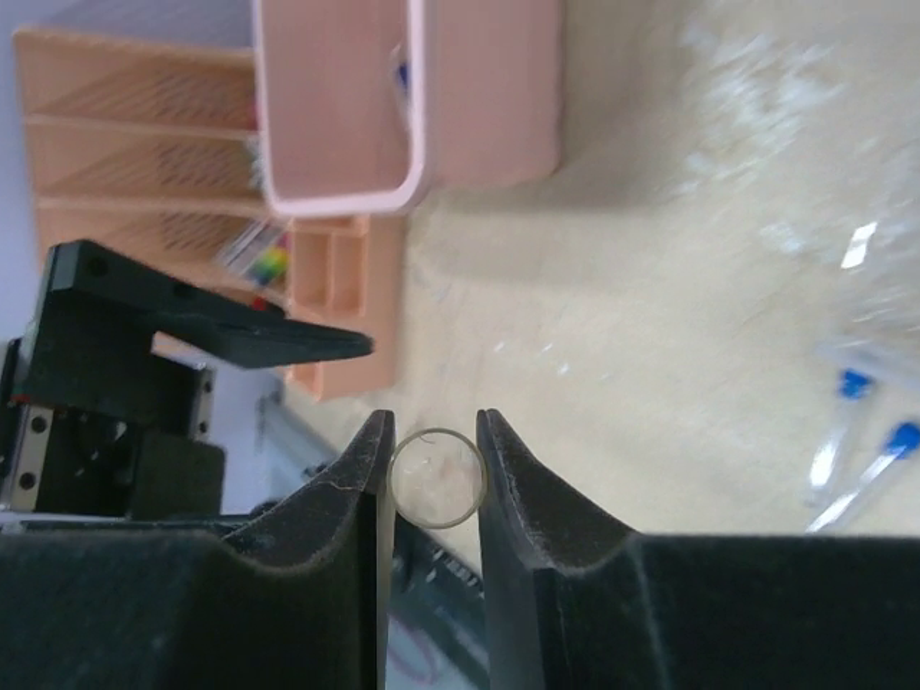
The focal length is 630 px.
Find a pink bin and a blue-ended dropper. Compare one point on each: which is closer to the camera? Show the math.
Pink bin: pixel (358, 157), depth ~ 53.5 cm
Blue-ended dropper: pixel (909, 439), depth ~ 30.1 cm
Compare the depths: 30.1 < 53.5
Closer: blue-ended dropper
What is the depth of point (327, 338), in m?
0.27
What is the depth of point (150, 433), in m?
0.26
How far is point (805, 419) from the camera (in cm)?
34.5
